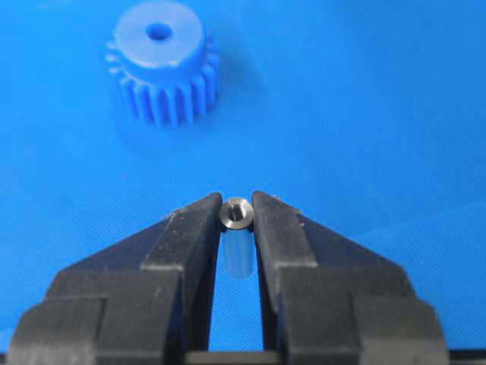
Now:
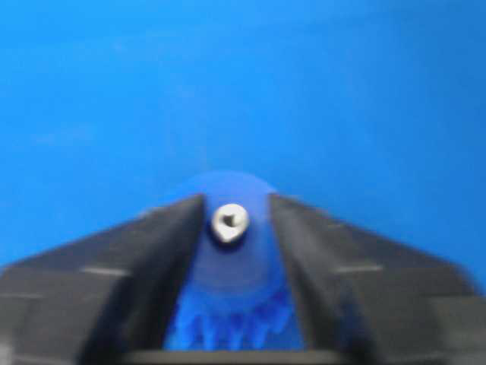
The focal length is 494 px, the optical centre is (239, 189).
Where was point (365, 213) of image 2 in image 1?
[246, 66]
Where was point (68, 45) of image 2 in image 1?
out of view
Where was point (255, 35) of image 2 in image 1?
out of view
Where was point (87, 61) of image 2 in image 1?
out of view
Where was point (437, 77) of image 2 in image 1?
out of view
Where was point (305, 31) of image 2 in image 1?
out of view
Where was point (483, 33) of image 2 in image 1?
out of view
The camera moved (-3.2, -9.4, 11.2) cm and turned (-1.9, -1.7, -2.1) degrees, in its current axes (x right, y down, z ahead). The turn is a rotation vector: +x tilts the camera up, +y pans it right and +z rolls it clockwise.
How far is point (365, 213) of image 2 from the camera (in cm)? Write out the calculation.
Match in image 1: (246, 66)
Lens distortion: small
With the camera's turn undone = (246, 66) rotated by (1.9, 1.7, 2.1) degrees = (266, 49)
Disparity in y = 49 - 213 = -164 px
Pixels from centre = 49 - 189 = -140 px
Depth = (focal length × move down - pixels from centre × move ahead) / disparity = (494 × (-9.4) - (-140) × 11.2) / (-164) = (-4643.6 - (-1568)) / (-164) = -3075.6 / (-164) = 18.8 cm
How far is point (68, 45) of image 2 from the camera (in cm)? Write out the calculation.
Match in image 1: out of view, so can't triangulate
Estimated depth ≈ 22.7 cm
